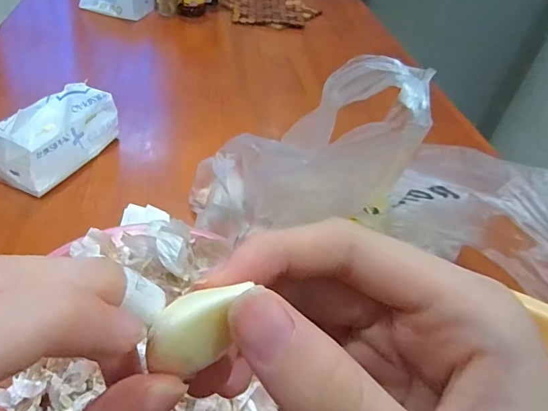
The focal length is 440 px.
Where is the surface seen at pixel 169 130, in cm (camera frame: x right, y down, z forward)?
(-16.4, -11.7, 65.1)

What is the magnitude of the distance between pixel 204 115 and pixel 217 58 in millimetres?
214

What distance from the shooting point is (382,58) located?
260 millimetres

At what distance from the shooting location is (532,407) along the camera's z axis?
0.11m

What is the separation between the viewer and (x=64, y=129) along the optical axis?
0.50 metres

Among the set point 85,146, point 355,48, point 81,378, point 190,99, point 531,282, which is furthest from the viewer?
point 355,48

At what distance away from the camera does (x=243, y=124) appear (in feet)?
2.25

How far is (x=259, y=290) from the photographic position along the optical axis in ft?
0.33

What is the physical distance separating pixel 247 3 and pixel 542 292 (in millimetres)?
865

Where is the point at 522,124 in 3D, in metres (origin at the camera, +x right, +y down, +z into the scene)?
(0.858, -0.314, 1.789)

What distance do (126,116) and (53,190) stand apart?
190 mm

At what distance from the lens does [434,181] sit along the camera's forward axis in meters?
0.44

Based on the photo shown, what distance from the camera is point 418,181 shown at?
1.465 ft

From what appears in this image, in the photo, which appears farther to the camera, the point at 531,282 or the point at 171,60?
the point at 171,60

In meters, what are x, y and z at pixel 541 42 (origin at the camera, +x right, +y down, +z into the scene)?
(0.886, -0.578, 1.678)

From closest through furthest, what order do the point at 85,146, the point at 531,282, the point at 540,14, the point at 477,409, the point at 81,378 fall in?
1. the point at 477,409
2. the point at 81,378
3. the point at 531,282
4. the point at 85,146
5. the point at 540,14

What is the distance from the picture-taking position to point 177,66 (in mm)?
792

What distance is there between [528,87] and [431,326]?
6.217 ft

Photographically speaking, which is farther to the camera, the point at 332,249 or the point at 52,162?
the point at 52,162

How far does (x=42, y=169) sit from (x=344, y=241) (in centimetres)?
46.7

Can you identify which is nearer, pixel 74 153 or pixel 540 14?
pixel 74 153

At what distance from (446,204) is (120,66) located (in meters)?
0.58

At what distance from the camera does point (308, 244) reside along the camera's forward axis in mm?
116
